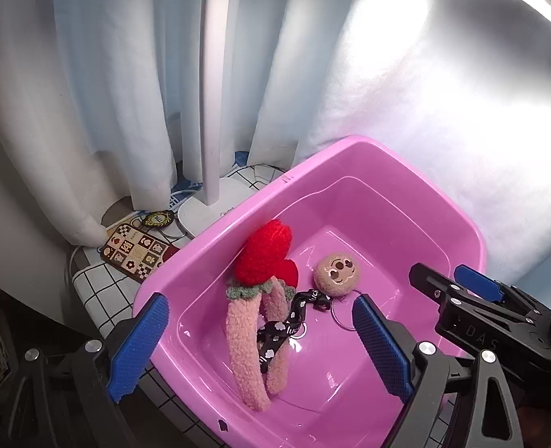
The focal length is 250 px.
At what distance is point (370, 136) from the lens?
0.302 m

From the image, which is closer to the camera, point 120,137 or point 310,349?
point 120,137

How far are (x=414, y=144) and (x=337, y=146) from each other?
0.118 meters

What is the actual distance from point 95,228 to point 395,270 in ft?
1.596

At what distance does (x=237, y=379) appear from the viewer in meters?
0.183

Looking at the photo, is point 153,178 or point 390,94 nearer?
point 390,94

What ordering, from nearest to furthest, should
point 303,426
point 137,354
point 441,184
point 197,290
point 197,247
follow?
point 137,354 < point 197,247 < point 197,290 < point 303,426 < point 441,184

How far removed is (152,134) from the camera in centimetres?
27.8

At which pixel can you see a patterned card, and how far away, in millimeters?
(136, 255), 334 millimeters

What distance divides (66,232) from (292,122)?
1.294 feet

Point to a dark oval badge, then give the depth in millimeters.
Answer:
(158,219), 376 millimeters

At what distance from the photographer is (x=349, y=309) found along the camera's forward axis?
1.147 ft

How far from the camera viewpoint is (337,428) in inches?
7.92

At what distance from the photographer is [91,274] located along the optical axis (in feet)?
0.968

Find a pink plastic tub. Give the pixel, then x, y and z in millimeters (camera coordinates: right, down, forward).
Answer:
(458, 216), at (244, -10, 261)

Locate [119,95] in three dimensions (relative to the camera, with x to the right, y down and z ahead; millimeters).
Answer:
(-174, -147, 210)

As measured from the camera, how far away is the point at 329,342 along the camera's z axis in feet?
1.039

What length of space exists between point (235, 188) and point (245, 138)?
11.8 centimetres

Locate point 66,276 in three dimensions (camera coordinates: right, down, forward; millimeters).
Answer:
(-433, 109, 367)

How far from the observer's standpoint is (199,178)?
420 millimetres
